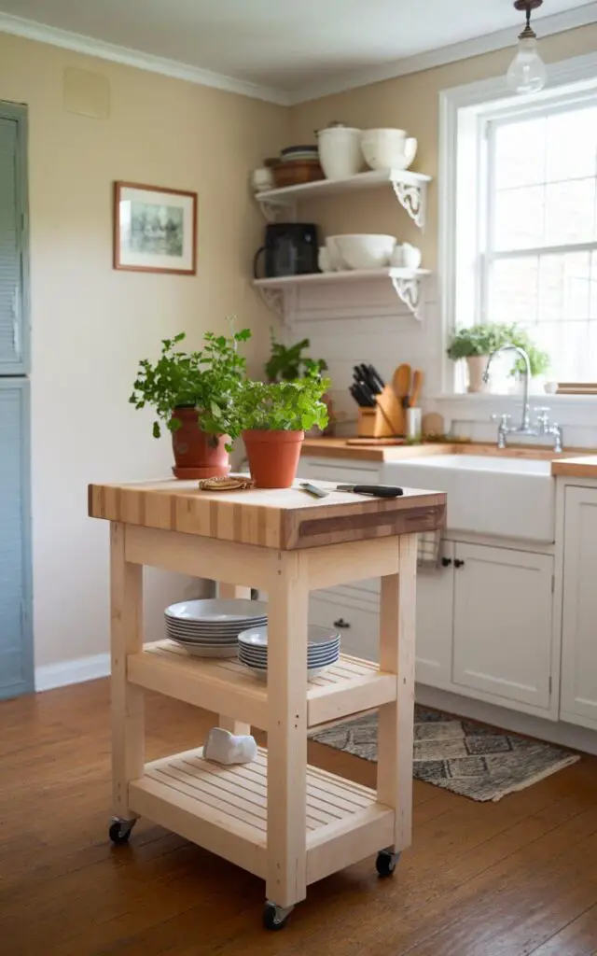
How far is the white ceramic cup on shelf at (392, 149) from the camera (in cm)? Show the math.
Edges: (360, 147), (417, 147)
Physical size ≈ 23.9 cm
Size in the image = 417 − 360 = 57 px
Focal length ≈ 1010 px
Distance = focal length × physical size ÷ size in the image = 1010 × 23.9 ÷ 57 = 423.5 cm
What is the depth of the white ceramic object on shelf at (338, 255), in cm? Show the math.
Edges: (332, 235), (339, 271)
Physical size ≈ 16.0 cm
Size in the image = √((339 − 332)² + (271 − 235)²) = 37 px
Distance = focal length × physical size ÷ size in the image = 1010 × 16.0 ÷ 37 = 436.8 cm
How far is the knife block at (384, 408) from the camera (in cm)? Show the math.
Edges: (387, 385), (387, 437)
Physical size ≈ 22.6 cm
Size in the image = 437 − 385 = 52 px
Distance = focal length × physical size ÷ size in the image = 1010 × 22.6 ÷ 52 = 439.0 cm
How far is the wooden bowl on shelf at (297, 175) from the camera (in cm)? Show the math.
Edges: (272, 175), (320, 166)
Physical size ≈ 22.6 cm
Size in the image = √((320 − 272)² + (175 − 166)²) = 49 px
Distance = focal length × physical size ÷ size in the image = 1010 × 22.6 ÷ 49 = 465.8 cm
